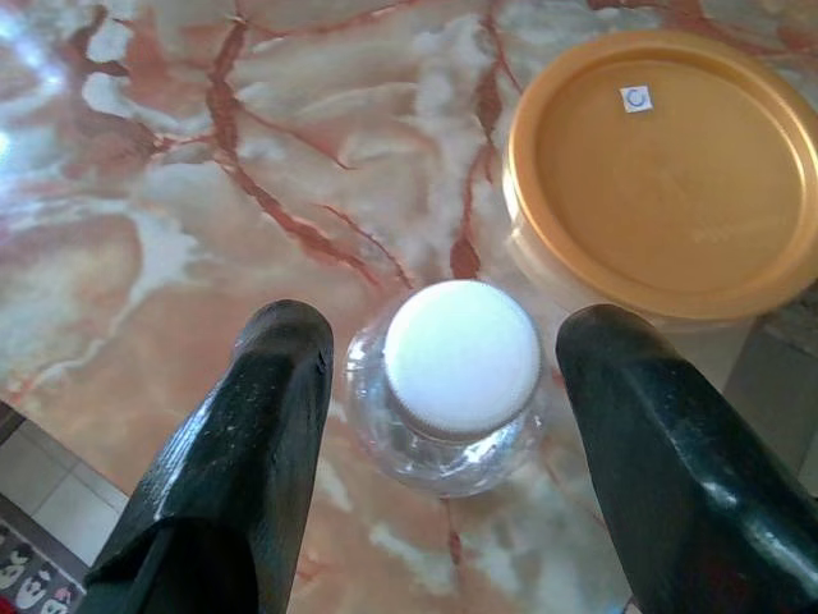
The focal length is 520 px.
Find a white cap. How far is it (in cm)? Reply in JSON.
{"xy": [462, 351], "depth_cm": 8.7}
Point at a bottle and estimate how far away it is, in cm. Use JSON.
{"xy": [447, 386], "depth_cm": 8.5}
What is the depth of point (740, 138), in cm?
19.7
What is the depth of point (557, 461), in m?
0.21
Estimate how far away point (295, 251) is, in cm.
23.8
